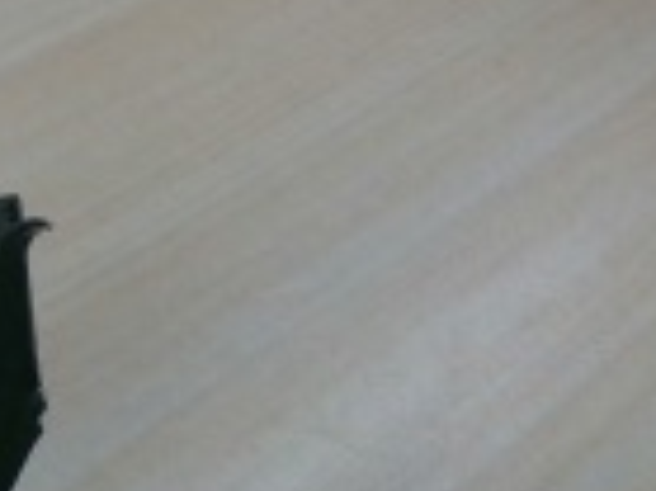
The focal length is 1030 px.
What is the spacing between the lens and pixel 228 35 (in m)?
0.202

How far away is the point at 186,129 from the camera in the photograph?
0.186m

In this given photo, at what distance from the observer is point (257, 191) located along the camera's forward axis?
0.178 m

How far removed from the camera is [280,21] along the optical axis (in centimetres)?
20.5

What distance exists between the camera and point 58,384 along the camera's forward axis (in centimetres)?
15.5

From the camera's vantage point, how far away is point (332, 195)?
178mm

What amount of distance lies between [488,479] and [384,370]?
22 mm

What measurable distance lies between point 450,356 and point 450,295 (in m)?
0.011

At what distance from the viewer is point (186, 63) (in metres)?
0.197

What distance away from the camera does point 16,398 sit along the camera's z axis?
3.63 inches

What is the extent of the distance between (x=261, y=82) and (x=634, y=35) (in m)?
0.076

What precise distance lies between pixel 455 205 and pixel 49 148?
73 mm

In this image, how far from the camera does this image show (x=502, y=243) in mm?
172

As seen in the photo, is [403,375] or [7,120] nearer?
[403,375]

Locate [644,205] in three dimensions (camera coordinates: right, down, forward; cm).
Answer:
(5.5, -0.7, 17.7)

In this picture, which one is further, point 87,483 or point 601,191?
point 601,191

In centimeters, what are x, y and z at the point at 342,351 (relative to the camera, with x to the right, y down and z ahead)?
(0.2, 1.6, 15.9)

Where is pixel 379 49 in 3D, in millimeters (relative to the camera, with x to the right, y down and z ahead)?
(10, -39, 200)

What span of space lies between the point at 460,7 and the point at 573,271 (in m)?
0.067

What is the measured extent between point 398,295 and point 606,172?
4.7cm
